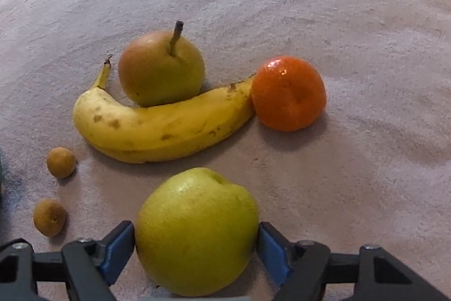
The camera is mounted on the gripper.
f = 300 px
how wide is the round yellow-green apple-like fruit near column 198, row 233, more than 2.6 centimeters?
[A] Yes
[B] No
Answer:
[A]
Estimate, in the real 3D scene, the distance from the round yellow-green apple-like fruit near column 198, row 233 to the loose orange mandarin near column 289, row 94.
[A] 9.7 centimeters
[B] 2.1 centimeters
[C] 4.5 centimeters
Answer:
[A]
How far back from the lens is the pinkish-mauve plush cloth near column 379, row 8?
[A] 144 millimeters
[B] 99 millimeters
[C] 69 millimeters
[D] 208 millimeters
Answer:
[D]
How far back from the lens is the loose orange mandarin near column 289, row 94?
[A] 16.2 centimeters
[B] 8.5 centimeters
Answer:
[A]
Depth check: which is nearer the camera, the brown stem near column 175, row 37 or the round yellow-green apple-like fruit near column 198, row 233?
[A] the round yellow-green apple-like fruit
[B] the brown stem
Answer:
[A]
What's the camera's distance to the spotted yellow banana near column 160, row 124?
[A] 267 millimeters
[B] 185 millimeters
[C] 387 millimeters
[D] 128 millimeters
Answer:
[B]
